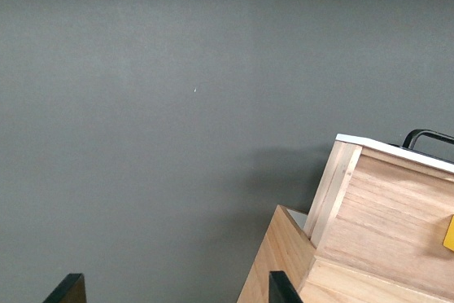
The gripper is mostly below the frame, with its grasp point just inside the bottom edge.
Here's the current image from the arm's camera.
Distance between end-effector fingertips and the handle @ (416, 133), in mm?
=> 386
